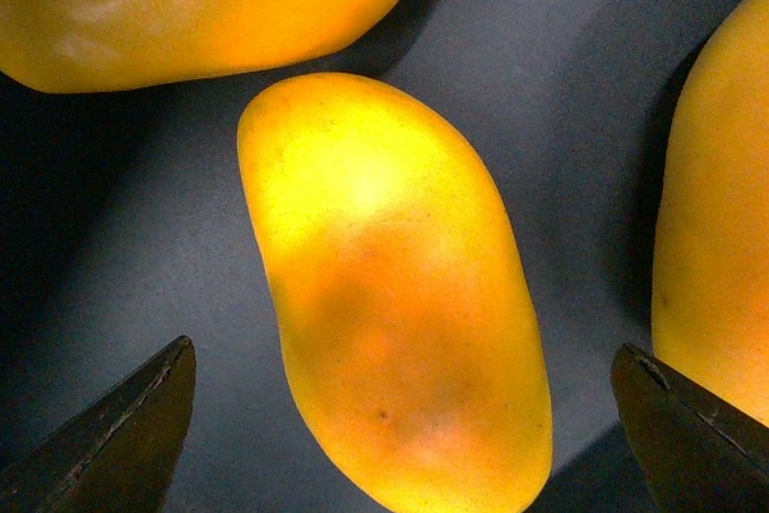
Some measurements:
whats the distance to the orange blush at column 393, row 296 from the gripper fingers roughly 12 millimeters
